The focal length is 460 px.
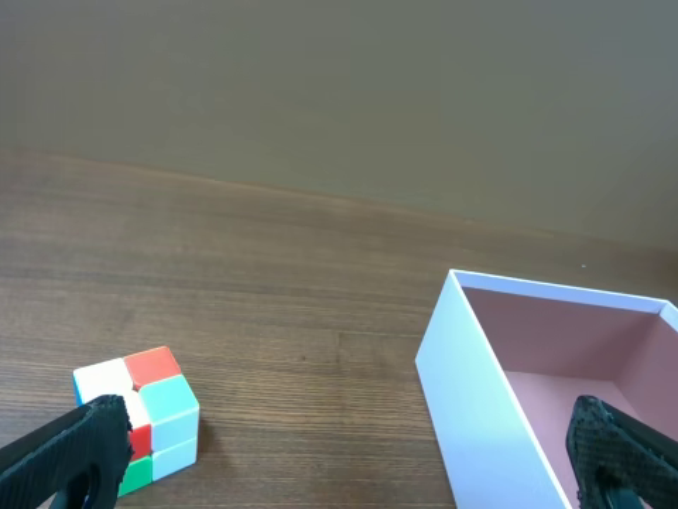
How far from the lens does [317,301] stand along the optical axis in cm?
42.2

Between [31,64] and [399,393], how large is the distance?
54.8 cm

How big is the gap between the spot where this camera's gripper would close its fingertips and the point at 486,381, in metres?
0.181

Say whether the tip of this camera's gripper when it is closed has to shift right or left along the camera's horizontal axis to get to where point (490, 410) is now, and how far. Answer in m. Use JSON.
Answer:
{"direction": "right", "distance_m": 0.080}

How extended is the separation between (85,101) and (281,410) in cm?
46.6

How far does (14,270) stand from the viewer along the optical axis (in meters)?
0.376

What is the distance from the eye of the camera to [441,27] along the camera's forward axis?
1.748 feet

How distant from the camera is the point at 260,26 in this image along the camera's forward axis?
0.523 meters

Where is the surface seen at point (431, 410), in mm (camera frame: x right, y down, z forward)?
(67, 113, 331)

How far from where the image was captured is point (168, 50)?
0.533m

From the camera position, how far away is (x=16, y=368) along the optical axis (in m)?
0.296

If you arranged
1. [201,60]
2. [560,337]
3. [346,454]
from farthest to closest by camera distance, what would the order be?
[201,60]
[560,337]
[346,454]

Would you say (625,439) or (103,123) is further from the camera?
(103,123)

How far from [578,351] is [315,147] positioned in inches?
15.43

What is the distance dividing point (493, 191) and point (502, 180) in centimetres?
2.0

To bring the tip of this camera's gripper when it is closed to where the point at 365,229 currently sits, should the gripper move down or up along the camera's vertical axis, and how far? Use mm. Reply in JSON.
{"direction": "up", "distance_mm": 65}

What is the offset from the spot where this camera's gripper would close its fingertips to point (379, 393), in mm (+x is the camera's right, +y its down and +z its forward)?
(28, 69, 243)

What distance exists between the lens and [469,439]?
264mm

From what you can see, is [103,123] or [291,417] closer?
[291,417]

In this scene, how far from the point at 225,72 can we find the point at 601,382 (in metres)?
0.517

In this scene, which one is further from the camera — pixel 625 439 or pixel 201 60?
pixel 201 60

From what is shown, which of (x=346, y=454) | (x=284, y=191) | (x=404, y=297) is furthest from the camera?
(x=284, y=191)

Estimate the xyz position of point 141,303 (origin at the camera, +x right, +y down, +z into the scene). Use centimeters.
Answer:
(-15.9, 3.9, 37.4)

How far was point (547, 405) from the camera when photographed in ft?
1.183

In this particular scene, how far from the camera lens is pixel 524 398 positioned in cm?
36.1

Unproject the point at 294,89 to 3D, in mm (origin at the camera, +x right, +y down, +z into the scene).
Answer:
(-54, -202, 564)

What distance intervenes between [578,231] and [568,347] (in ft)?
1.264
